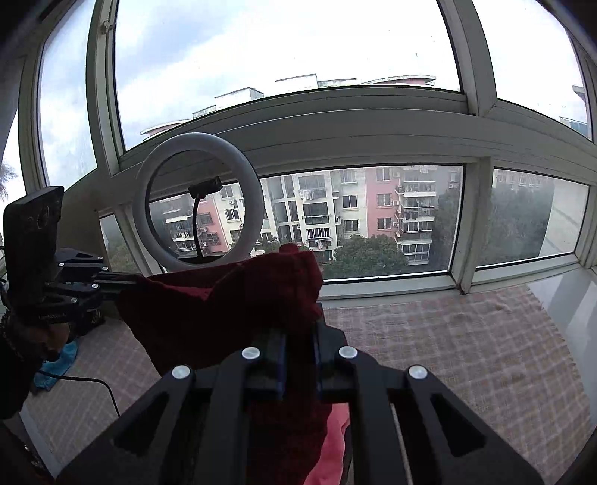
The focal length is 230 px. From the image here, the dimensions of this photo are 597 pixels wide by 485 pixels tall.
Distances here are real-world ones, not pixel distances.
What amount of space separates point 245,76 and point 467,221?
1.908 ft

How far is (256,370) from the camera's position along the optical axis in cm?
7.4

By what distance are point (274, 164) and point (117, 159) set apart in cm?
47.1

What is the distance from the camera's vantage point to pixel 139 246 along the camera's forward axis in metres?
0.568

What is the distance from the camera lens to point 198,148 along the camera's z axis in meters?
0.314

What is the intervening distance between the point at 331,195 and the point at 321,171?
5.6 cm

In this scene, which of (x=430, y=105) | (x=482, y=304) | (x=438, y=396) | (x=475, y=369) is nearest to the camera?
(x=438, y=396)

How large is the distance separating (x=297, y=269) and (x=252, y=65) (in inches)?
18.83

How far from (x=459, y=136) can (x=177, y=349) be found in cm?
50.1

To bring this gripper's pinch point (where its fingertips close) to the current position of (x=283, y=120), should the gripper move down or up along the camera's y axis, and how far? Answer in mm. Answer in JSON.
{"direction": "up", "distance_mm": 250}

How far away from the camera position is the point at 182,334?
0.133m

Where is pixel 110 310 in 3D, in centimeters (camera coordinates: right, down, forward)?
(-65.3, 21.4, 56.9)

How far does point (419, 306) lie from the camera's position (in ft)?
1.566

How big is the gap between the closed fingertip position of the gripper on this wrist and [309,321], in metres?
0.032

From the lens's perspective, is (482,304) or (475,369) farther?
(482,304)

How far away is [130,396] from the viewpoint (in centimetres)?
31.7

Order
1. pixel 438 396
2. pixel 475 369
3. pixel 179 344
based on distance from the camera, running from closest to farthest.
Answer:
pixel 438 396
pixel 179 344
pixel 475 369

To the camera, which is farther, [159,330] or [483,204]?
[483,204]

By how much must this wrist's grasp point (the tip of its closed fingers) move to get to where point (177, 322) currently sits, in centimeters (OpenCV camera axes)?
(-8.4, 1.4, 0.5)

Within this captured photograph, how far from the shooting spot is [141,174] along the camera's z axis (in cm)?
32.7

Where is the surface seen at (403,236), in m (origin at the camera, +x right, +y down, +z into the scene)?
(0.244, -0.028, 0.500)

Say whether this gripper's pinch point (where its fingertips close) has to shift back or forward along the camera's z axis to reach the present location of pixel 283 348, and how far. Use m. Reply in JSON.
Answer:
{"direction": "back", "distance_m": 0.046}

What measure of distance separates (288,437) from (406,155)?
0.432 m

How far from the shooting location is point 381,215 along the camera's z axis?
48.5 centimetres

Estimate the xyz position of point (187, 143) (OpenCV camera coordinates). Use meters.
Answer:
(-0.178, -0.169, 0.308)

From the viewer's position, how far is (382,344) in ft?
1.350

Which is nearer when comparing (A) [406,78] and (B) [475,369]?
(B) [475,369]
